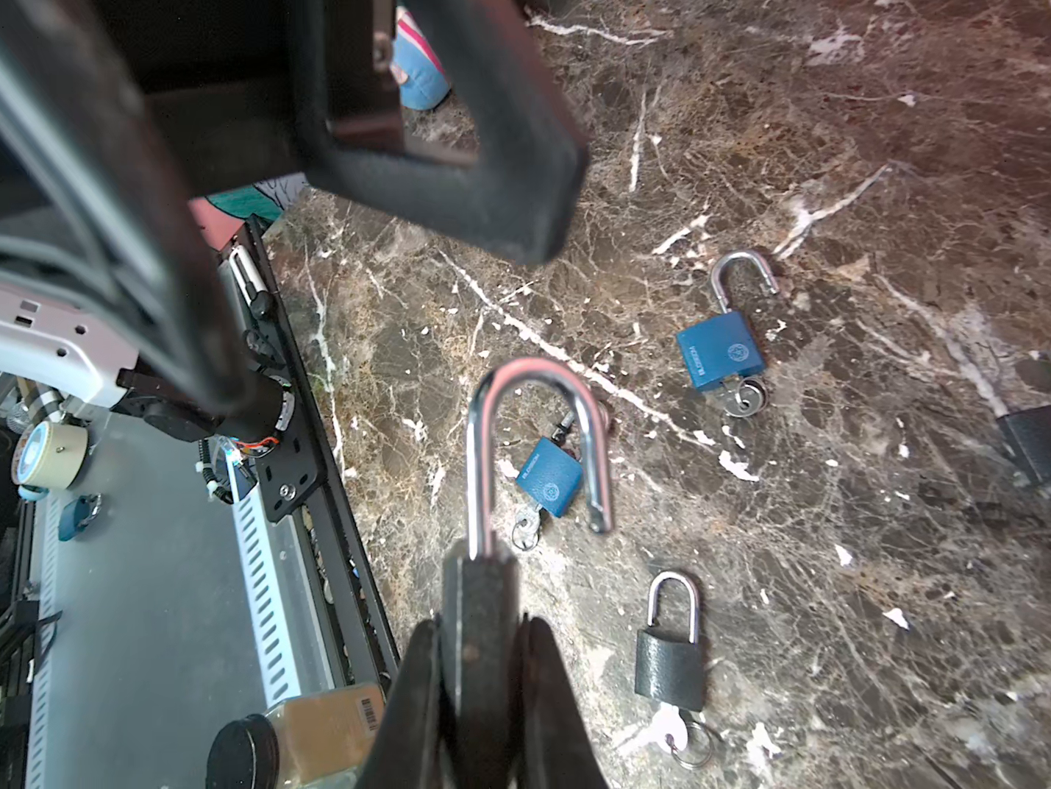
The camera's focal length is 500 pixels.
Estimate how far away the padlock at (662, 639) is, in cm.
24.6
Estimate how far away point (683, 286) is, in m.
0.319
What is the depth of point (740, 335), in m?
0.278
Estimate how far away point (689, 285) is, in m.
0.317
